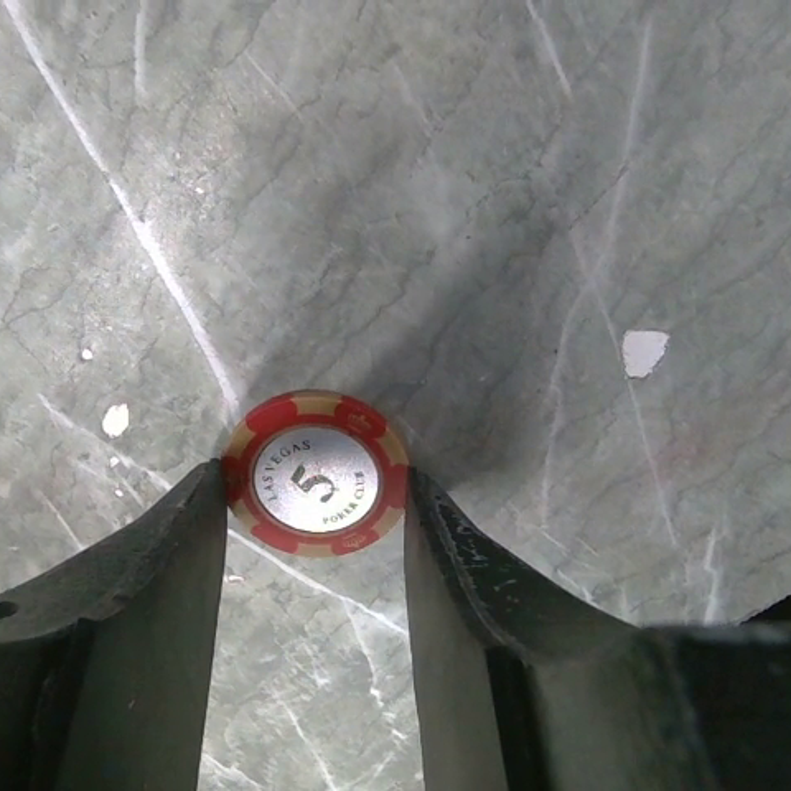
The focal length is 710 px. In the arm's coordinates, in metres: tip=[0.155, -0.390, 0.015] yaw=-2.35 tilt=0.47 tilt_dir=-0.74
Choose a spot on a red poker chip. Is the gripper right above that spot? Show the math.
Red poker chip: pixel (317, 483)
Going straight down, the gripper lands at: (320, 483)
Gap right in the image ≈ 0.000 m
Gap up in the image ≈ 0.001 m
Image right, in the arm's axes = (cos(yaw), sin(yaw)) = (cos(-2.35), sin(-2.35)) = (-0.703, -0.711)
Image up, in the arm's axes = (-sin(yaw), cos(yaw)) = (0.711, -0.703)
Move = gap right × image right + gap up × image up = 0.000 × (-0.703, -0.711) + 0.001 × (0.711, -0.703) = (0.001, -0.001) m
Target = tip + move = (0.155, -0.390) + (0.001, -0.001) = (0.156, -0.391) m
Distance to move = √(0.001² + (-0.001)²) = 0.001 m
Lined up (within 0.02 m)? 0.001 < 0.02, so yes
